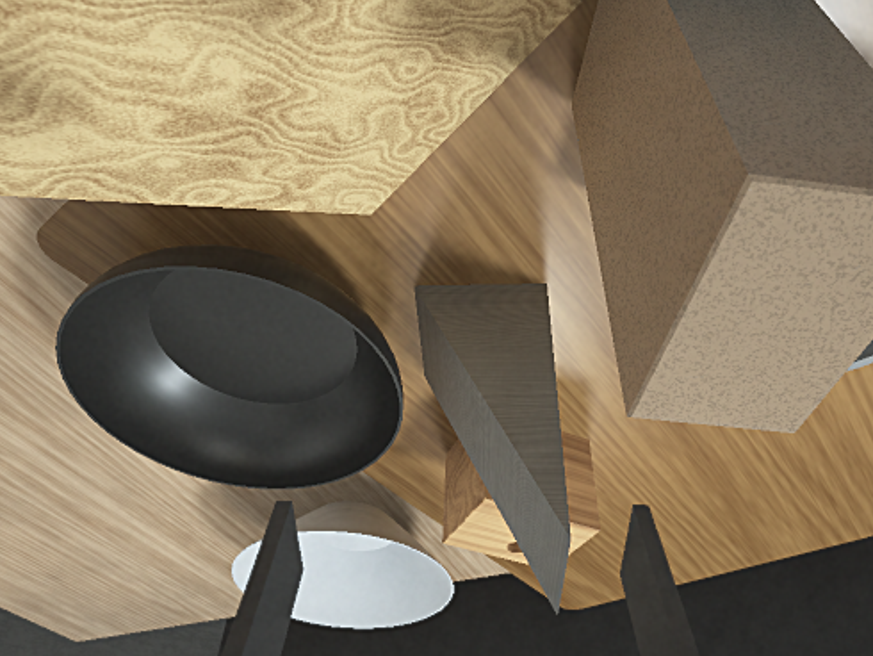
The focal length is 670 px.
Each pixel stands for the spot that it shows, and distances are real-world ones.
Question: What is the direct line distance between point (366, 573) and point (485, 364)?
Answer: ~12 in

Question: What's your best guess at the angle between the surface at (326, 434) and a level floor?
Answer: ~50 deg

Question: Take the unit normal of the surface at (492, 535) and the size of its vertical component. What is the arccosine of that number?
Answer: ~0 deg

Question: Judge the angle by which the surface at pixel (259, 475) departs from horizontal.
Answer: ~80 deg

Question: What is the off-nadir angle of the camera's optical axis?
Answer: ~44 deg

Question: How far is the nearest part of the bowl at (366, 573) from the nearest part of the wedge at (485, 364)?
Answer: ~4 in

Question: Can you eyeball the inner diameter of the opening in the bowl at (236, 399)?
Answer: ~6 in

